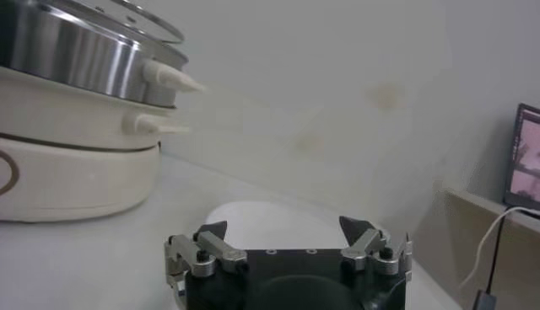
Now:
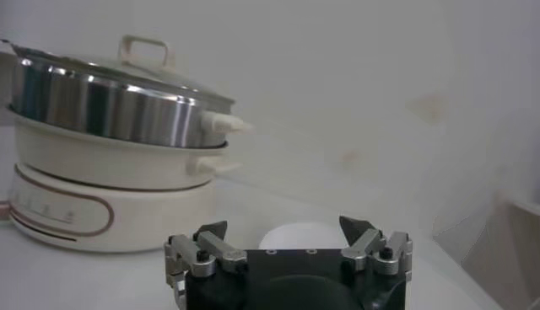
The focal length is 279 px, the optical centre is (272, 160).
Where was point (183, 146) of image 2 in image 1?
[122, 97]
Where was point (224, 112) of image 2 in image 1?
[172, 66]
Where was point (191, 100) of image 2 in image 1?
[135, 43]
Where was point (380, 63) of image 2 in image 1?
[341, 49]
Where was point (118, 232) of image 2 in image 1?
[30, 195]
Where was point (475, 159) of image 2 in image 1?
[422, 151]
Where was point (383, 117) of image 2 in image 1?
[341, 103]
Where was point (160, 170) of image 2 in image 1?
[91, 122]
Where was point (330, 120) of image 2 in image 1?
[289, 102]
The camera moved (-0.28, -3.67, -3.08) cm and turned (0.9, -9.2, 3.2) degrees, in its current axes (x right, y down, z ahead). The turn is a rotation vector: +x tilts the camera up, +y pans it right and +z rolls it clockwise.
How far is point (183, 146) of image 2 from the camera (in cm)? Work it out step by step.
Match in image 1: (122, 97)
Lens distortion: small
Without the rotation = (122, 97) rotated by (-0.9, 9.2, -3.2) degrees = (173, 112)
Shift in y = 112 - 146 = -34 px
Pixels from centre = 112 - 160 = -48 px
Depth = (focal length × move down - pixels from centre × move ahead) / shift = (279 × (-3.67) - (-48) × (-3.08)) / (-34) = (-1023.93 - 147.84) / (-34) = -1171.77 / (-34) = 34.5 cm
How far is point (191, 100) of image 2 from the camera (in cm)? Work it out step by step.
Match in image 1: (135, 43)
Lens distortion: small
Without the rotation = (135, 43) rotated by (-0.9, 9.2, -3.2) degrees = (182, 61)
Shift in y = 61 - 100 = -39 px
Pixels from centre = 61 - 160 = -99 px
Depth = (focal length × move down - pixels from centre × move ahead) / shift = (279 × (-3.67) - (-99) × (-3.08)) / (-39) = (-1023.93 - 304.92) / (-39) = -1328.85 / (-39) = 34.1 cm
